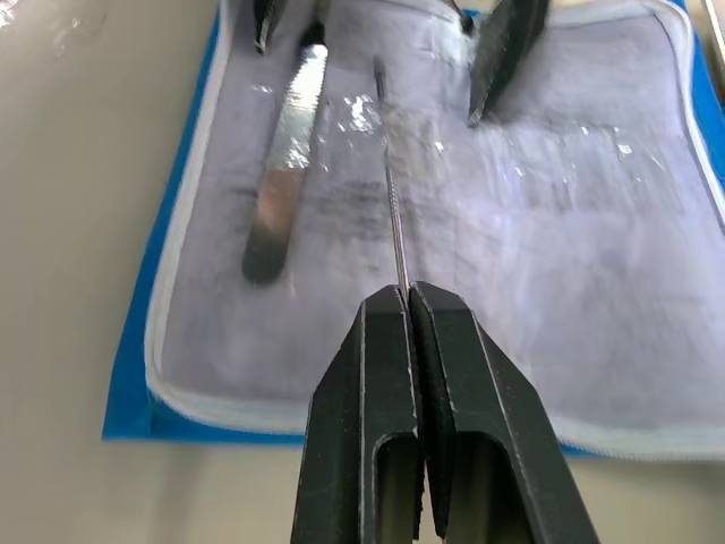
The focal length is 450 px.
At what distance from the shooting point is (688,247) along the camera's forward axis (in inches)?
5.68

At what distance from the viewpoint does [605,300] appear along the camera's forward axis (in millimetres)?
139

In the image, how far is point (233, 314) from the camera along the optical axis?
0.12 metres

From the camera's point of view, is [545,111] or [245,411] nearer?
[245,411]

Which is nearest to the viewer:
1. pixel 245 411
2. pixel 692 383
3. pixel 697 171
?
pixel 245 411

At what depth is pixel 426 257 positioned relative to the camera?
0.13 metres

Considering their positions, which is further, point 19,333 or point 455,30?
point 455,30

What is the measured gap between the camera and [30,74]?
0.14 meters

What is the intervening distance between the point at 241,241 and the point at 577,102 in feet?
0.44

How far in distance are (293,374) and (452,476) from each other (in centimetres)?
6.1

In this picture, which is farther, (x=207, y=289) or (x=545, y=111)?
(x=545, y=111)

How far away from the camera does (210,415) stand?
106mm

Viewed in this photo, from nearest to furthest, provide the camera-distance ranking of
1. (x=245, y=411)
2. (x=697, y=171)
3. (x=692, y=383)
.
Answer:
1. (x=245, y=411)
2. (x=692, y=383)
3. (x=697, y=171)

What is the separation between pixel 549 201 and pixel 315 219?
8.0cm

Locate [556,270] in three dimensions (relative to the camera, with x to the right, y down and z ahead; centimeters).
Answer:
(6.1, 0.1, 14.1)

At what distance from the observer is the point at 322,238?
5.15 inches

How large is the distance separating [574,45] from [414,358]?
17.2cm

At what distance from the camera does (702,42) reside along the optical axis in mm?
201

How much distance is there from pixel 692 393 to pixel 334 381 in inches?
4.62

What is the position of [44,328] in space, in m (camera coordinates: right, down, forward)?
(-0.084, 0.016, 0.116)

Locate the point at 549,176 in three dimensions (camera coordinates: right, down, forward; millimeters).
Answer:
(65, -32, 155)

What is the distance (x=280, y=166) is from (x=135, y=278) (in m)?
0.05

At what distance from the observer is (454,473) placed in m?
0.06
